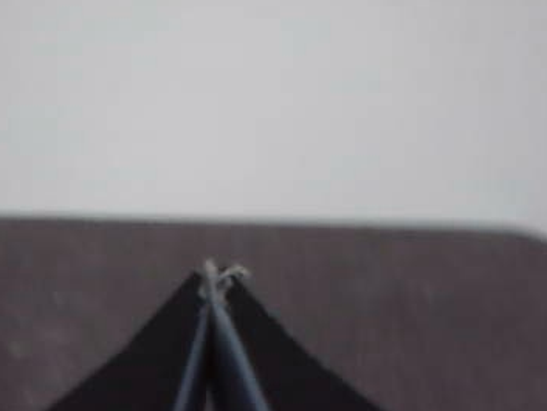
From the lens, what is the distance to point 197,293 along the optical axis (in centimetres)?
11.8

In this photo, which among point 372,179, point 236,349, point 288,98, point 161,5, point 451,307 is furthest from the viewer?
point 372,179

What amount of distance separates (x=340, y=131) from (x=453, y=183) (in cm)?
15.6

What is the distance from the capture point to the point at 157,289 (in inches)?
26.74

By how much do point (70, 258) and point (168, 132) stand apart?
184 mm

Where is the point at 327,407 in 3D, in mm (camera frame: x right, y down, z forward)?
(6, 24, 87)

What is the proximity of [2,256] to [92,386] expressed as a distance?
0.676 m

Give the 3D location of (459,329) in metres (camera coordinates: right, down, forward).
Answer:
(0.167, 0.111, 0.660)

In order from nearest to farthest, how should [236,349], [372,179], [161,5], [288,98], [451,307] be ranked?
1. [236,349]
2. [451,307]
3. [161,5]
4. [288,98]
5. [372,179]

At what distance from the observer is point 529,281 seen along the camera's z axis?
0.761 metres

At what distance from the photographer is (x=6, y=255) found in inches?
28.21

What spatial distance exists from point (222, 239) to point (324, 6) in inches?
11.15

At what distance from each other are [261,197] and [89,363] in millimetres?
341

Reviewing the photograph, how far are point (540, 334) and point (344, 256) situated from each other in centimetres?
20.6

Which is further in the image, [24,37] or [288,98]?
[288,98]

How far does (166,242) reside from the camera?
2.542 ft

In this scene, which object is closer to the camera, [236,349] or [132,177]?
[236,349]

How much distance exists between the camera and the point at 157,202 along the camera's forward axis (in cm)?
83.2

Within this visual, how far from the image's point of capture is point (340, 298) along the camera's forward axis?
69.3 centimetres

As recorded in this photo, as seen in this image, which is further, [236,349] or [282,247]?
[282,247]

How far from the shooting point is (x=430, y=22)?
782mm

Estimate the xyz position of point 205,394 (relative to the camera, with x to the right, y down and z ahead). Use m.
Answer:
(-0.012, 0.033, 0.124)

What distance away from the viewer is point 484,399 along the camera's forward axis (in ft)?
1.871
